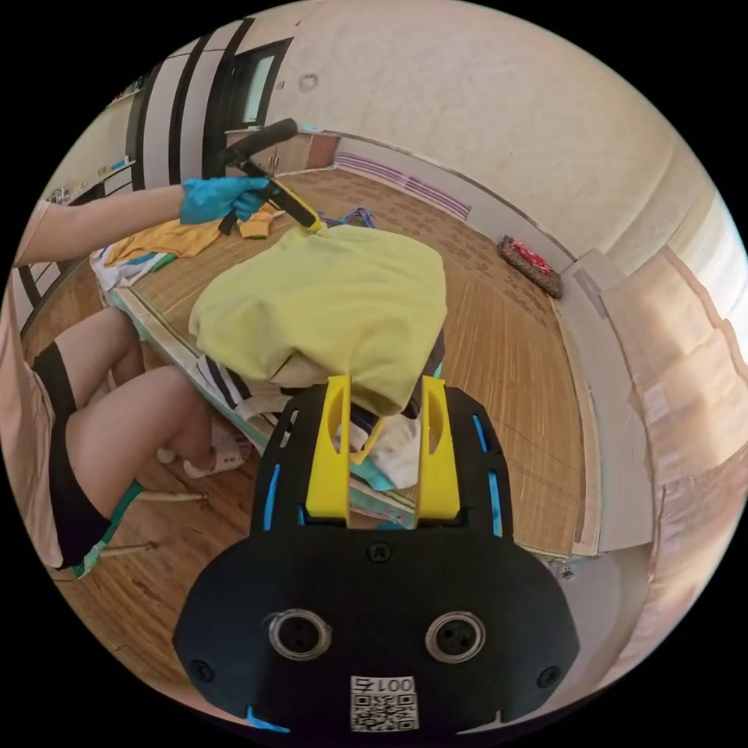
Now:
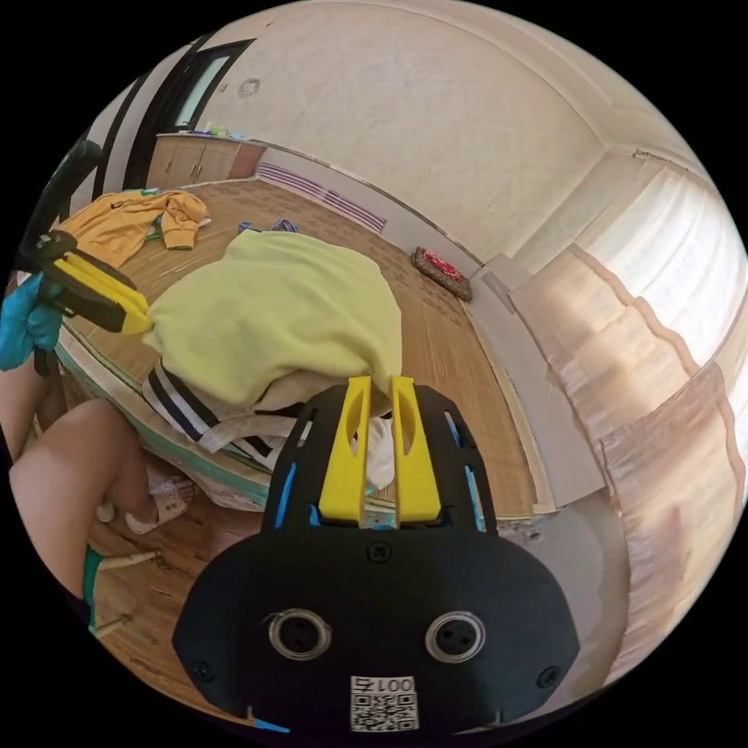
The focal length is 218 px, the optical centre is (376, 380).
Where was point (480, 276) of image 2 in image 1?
[572, 273]
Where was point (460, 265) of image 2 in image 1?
[550, 258]
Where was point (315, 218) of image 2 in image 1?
[395, 205]
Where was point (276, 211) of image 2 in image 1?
[354, 199]
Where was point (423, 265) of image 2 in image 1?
[510, 255]
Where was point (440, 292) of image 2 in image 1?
[527, 286]
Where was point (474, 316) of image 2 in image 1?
[563, 316]
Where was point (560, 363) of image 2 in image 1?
[645, 385]
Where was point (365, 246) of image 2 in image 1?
[448, 234]
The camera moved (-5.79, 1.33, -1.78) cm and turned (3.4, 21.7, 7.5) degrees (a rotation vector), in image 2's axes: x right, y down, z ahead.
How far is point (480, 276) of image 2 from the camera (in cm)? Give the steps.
In image 1: (572, 273)
Lens distortion: too large to triangulate
Estimated depth ≈ 175.9 cm
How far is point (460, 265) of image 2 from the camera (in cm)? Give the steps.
In image 1: (550, 258)
Lens distortion: too large to triangulate
Estimated depth ≈ 180.6 cm
